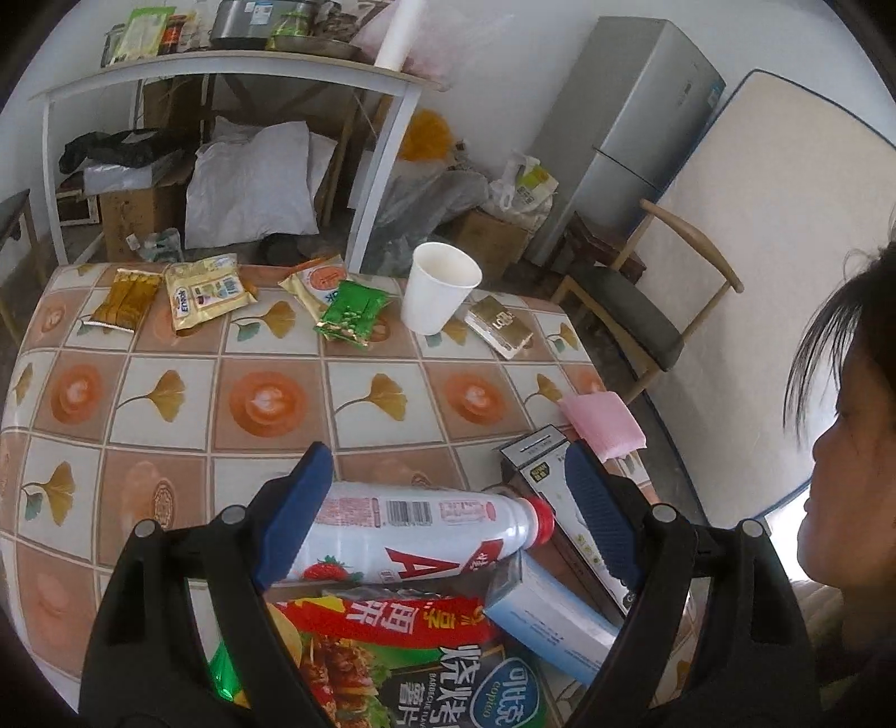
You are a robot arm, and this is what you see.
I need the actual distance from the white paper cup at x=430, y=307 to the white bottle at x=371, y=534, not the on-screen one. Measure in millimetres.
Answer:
roughly 240 mm
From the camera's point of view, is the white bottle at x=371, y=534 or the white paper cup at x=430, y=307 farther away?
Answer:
the white paper cup
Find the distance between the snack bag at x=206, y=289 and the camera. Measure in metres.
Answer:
roughly 0.275 m
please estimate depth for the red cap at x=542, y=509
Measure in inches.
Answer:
roughly 9.0 in
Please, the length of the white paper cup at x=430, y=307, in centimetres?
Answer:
roughly 10.0 cm
